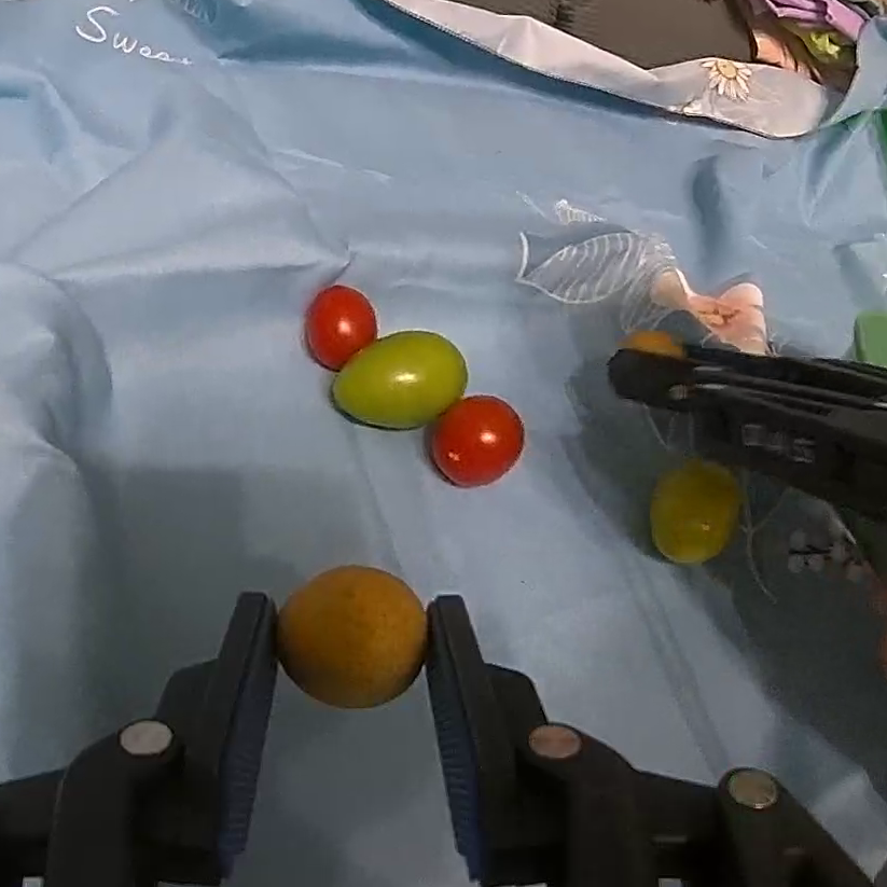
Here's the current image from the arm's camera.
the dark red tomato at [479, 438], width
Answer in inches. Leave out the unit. 1.3
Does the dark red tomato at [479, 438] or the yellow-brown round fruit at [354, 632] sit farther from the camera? dark red tomato
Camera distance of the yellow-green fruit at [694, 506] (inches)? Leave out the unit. 8.3
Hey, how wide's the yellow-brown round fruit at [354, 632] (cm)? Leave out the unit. 2.5
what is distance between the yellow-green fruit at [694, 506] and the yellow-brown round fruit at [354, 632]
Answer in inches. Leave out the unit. 6.3
